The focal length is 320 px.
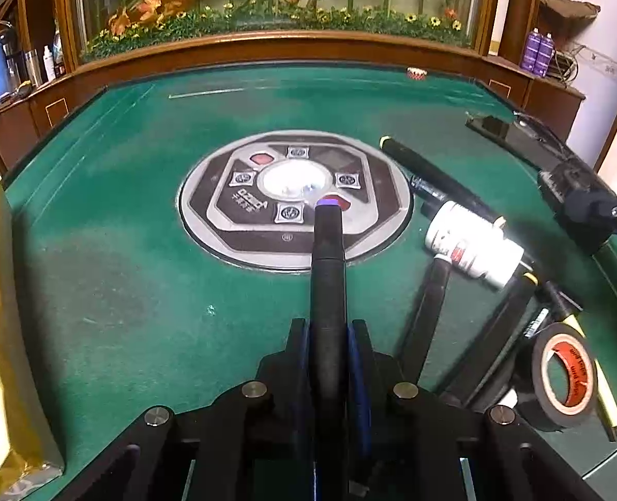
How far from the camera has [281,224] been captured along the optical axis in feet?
0.732

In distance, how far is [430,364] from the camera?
0.495ft

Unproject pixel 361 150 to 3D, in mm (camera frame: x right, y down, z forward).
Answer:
(52, -99, 302)

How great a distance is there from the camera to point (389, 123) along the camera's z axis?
354 millimetres

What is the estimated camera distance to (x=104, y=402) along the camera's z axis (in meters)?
0.129

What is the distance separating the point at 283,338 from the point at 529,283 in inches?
6.25

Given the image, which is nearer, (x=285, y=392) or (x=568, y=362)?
(x=285, y=392)

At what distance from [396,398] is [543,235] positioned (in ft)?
0.790

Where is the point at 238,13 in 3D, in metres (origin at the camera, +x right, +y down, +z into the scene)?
(-0.291, -0.934, 0.980)

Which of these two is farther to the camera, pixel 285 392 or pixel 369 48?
pixel 369 48

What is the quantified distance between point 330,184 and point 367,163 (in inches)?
2.12

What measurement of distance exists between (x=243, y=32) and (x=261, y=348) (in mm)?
1257

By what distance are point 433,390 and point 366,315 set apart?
57mm

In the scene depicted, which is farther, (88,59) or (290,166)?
(88,59)

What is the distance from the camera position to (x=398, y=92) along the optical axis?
1.470 feet

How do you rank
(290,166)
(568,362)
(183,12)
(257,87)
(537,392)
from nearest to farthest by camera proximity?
1. (537,392)
2. (568,362)
3. (290,166)
4. (257,87)
5. (183,12)

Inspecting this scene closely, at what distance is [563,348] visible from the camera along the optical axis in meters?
0.133

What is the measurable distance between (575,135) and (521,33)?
588mm

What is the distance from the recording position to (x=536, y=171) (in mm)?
302

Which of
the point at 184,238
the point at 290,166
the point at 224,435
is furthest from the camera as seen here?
the point at 290,166

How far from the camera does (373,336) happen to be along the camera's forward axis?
0.164 m

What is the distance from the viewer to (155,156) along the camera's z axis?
0.979 ft

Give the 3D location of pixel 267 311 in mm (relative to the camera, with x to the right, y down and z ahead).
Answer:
(-23, 34, 175)
